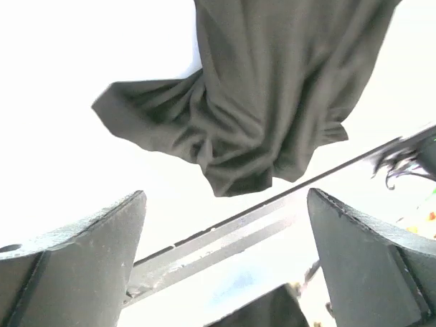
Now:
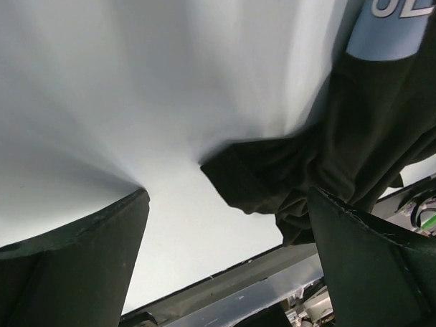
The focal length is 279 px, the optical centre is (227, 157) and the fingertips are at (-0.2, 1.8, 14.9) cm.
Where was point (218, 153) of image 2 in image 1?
[104, 92]
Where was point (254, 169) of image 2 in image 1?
[144, 108]
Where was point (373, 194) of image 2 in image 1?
[295, 136]
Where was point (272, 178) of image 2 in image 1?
[164, 116]
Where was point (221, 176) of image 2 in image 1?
[109, 112]
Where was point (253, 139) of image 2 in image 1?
[136, 79]
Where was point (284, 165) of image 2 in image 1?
[175, 104]
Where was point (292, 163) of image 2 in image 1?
[182, 102]
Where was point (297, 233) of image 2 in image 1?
[228, 183]
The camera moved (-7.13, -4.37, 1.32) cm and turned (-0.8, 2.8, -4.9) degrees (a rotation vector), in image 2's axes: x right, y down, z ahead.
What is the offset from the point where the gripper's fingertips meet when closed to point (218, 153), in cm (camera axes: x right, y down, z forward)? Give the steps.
Match in image 1: (104, 92)
Lens distortion: small
With the camera's turn undone = (104, 92) rotated by (0.8, -2.8, 4.9) degrees = (93, 75)
Disparity in x = 93 - 218 = -125 px
Pixels from centre = 93 - 227 = -134 px
Depth = (focal length * move right - pixels from centre * move ahead) / disparity = (279 * (-7.13) - (-134) * 1.32) / (-125) = (-1989.27 - (-176.88)) / (-125) = -1812.39 / (-125) = 14.5 cm
Right of the camera = (x - centre x) * depth / focal length = (218 - 227) * 14.5 / 279 = -0.5 cm
Down from the camera = (y - centre y) * depth / focal length = (153 - 157) * 14.5 / 279 = -0.2 cm
Offset = (right, down, depth) - fingertips = (-0.5, -0.2, 14.5) - (-0.2, 1.8, 14.9) = (-0.3, -2.0, -0.4) cm
Between the fingers? maybe
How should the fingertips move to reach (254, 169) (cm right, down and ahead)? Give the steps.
Match in image 1: (144, 108)
Lens distortion: small
With the camera's turn undone = (144, 108) rotated by (0.8, -2.8, 4.9) degrees = (133, 96)
Disparity in x = 133 - 254 = -121 px
Pixels from centre = 133 - 227 = -94 px
Depth = (focal length * move right - pixels from centre * move ahead) / disparity = (279 * (-7.13) - (-94) * 1.32) / (-121) = (-1989.27 - (-124.08)) / (-121) = -1865.19 / (-121) = 15.4 cm
Right of the camera = (x - centre x) * depth / focal length = (254 - 227) * 15.4 / 279 = 1.5 cm
Down from the camera = (y - centre y) * depth / focal length = (169 - 157) * 15.4 / 279 = 0.7 cm
Offset = (right, down, depth) - fingertips = (1.5, 0.7, 15.4) - (-0.2, 1.8, 14.9) = (1.7, -1.1, 0.5) cm
Between the fingers? maybe
